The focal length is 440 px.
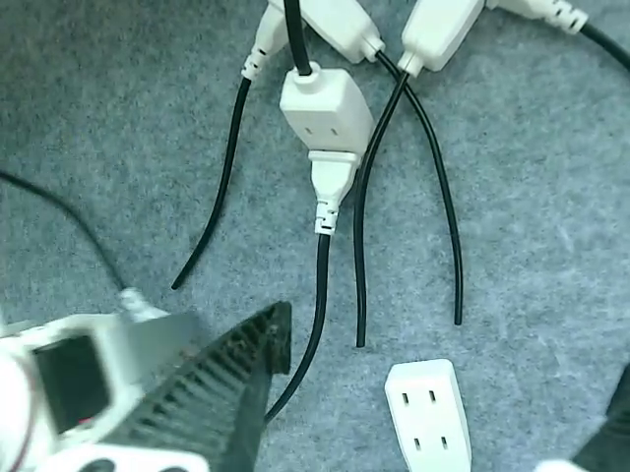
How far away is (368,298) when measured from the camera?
0.725 feet

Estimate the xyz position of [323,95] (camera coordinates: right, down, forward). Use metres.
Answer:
(-0.001, -0.054, 0.170)

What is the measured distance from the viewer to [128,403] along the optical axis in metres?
0.17

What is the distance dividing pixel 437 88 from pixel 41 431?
205 mm

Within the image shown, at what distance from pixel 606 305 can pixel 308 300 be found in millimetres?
134

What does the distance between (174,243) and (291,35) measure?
154 mm

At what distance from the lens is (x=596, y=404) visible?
18.8 centimetres

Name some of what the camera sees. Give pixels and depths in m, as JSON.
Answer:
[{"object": "free white outlet socket", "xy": [425, 413], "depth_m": 0.197}, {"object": "plug", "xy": [332, 177], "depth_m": 0.200}]

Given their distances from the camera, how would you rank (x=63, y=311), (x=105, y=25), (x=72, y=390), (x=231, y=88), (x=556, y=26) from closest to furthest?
(x=72, y=390) → (x=556, y=26) → (x=231, y=88) → (x=105, y=25) → (x=63, y=311)

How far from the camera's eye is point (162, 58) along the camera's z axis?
0.26 metres

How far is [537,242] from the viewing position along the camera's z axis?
0.629 ft

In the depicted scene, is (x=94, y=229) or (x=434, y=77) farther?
(x=94, y=229)

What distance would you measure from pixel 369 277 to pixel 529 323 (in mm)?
74

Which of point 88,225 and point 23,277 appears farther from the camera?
point 23,277

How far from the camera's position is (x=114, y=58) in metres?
0.27

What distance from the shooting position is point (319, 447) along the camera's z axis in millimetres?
237

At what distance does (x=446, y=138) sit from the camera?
0.663 feet

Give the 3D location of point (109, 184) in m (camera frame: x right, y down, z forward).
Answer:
(-0.134, -0.032, 0.278)
